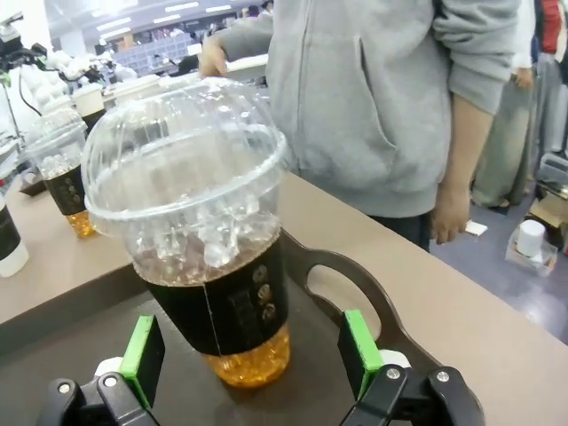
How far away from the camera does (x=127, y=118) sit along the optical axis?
0.106 metres

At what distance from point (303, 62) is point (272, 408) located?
17.35 inches

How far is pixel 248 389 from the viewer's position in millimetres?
195

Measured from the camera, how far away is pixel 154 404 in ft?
0.616

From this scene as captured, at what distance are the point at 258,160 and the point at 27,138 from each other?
1.221 ft

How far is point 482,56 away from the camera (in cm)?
32.8

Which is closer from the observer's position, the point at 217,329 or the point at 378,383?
the point at 378,383

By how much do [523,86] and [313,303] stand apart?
5.332 ft

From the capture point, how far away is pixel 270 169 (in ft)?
0.380

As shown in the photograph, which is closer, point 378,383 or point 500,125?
point 378,383

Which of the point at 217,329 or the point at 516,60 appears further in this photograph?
the point at 516,60

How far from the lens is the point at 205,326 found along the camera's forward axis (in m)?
0.144

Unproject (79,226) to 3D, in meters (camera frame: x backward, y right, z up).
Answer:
(-0.379, -0.280, -0.006)

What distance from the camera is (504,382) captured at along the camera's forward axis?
16.4 cm

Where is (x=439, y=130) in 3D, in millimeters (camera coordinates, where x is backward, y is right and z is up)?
(-420, 226, 134)

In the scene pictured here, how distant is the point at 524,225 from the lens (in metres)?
1.285

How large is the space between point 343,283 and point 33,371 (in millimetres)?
297
